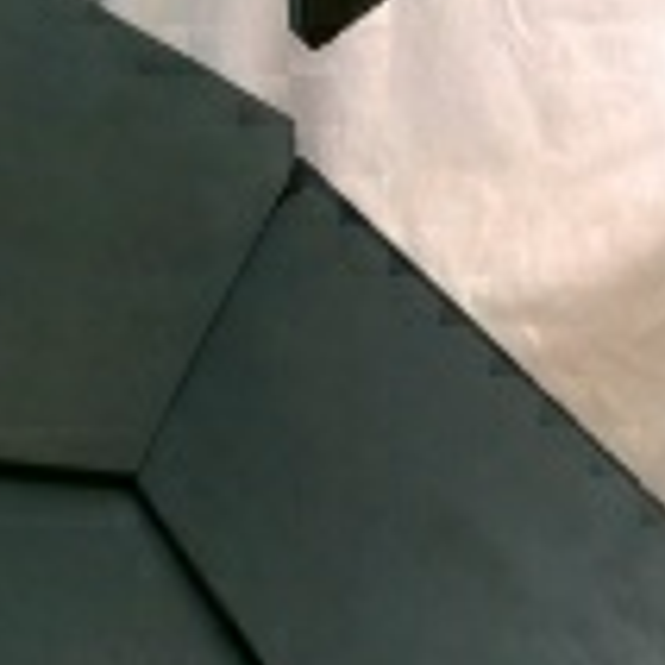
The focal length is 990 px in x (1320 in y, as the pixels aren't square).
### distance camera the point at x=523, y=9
728 millimetres

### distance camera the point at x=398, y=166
759 millimetres

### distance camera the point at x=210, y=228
629 millimetres

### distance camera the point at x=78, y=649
442 millimetres

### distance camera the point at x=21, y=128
538 millimetres

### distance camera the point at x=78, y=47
572 millimetres

